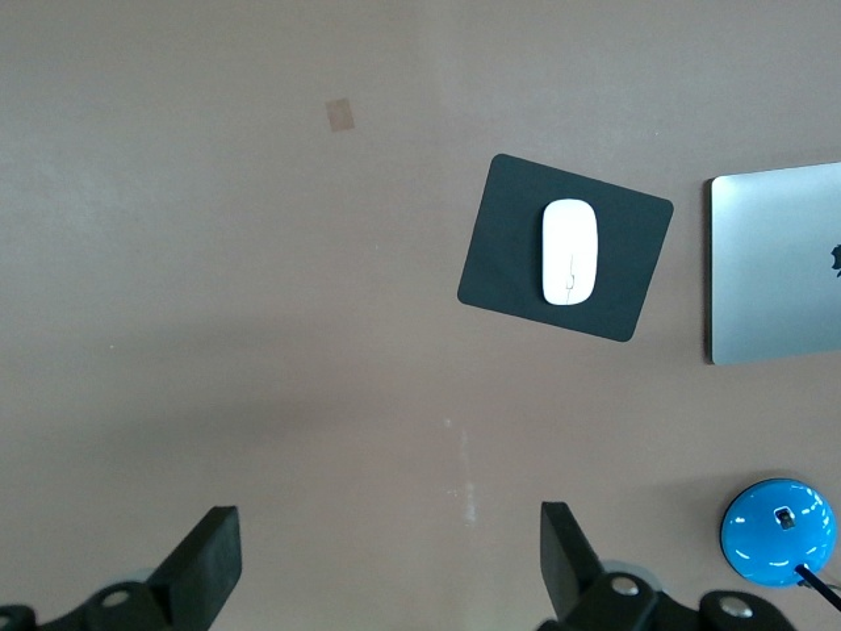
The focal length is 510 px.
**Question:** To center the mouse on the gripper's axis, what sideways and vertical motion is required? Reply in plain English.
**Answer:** 16.5 centimeters right and 12.6 centimeters up, roughly.

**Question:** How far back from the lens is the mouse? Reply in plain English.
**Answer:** 54.1 centimeters from the camera.

